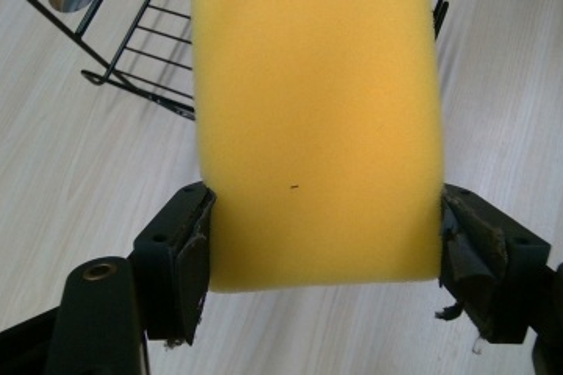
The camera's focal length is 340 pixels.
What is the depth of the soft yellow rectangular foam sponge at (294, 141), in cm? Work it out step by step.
True size ≈ 6.7 cm
Endpoints: (199, 146), (440, 135)
Apparent size = √((440 − 199)² + (146 − 135)²) = 241 px
Depth = focal length × true size ÷ apparent size = 340 × 6.7 ÷ 241 = 9.5 cm
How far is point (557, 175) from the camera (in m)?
0.215
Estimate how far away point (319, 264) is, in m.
0.093
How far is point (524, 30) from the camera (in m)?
0.238
